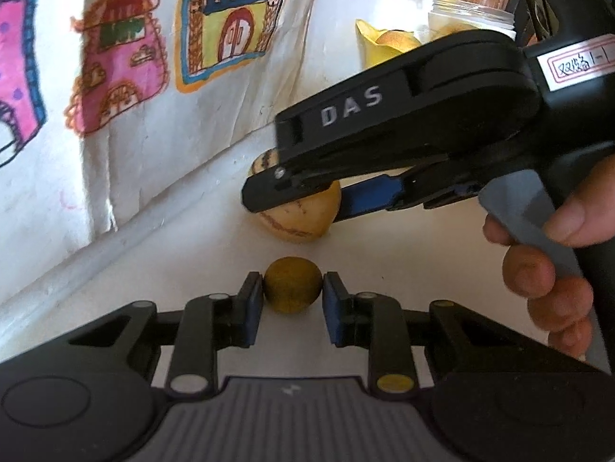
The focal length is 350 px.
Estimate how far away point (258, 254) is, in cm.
18.8
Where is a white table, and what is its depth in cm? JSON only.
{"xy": [204, 247], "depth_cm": 18.1}
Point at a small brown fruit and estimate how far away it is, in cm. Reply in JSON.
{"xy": [292, 285], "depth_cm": 13.9}
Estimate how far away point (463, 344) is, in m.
0.070
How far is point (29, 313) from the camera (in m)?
0.109
